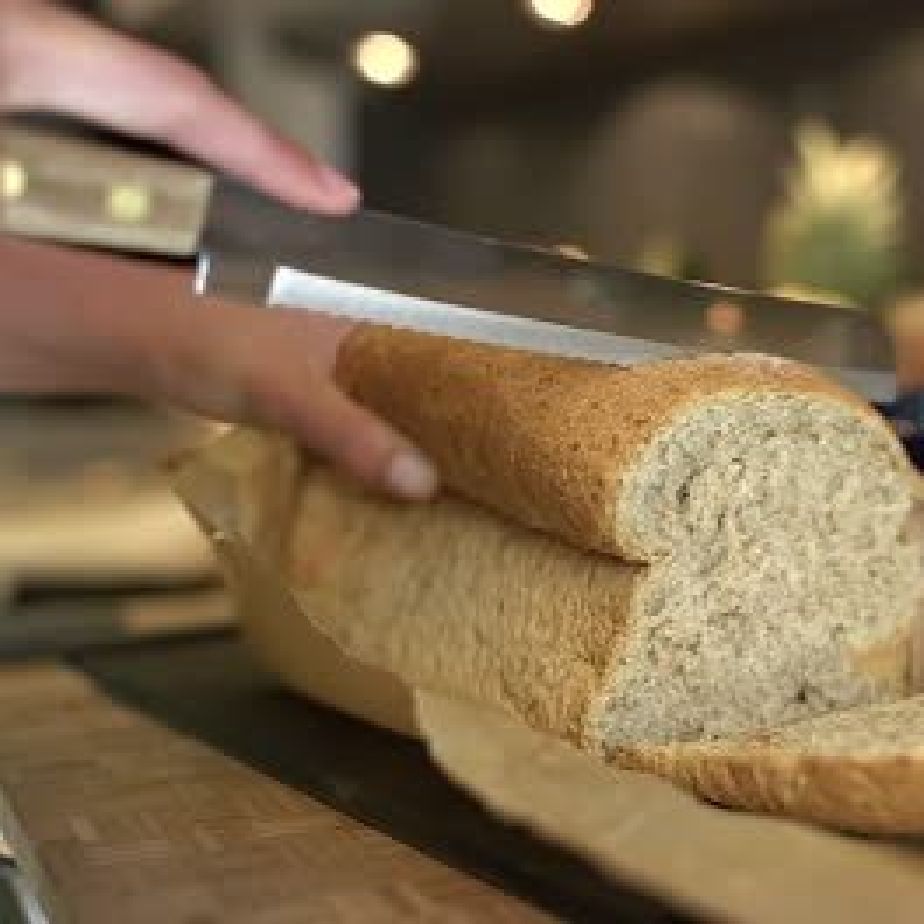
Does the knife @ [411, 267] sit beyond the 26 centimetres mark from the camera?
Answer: yes
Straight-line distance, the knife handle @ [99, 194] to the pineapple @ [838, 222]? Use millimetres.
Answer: around 684 millimetres
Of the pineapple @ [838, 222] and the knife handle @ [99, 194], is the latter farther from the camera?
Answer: no
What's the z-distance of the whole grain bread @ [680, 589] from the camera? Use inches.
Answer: around 25.2 inches
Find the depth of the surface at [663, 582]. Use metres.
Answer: around 0.637 metres
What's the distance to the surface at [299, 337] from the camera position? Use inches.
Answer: around 30.9 inches
